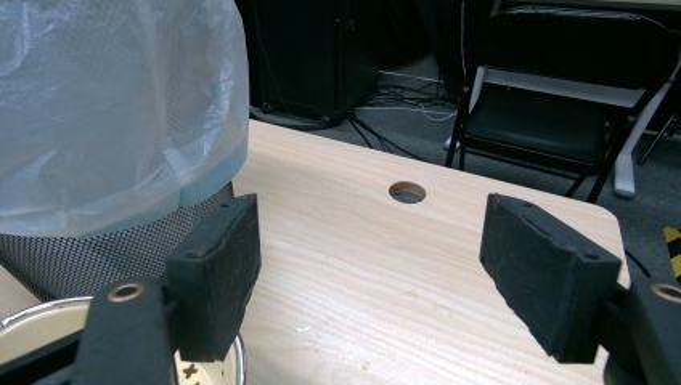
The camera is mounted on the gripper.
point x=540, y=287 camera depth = 7.5 cm
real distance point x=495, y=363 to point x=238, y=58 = 32.4 cm
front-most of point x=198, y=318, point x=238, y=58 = Point x=198, y=318
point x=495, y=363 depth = 28.8 cm
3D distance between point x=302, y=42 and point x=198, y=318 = 178.7 cm
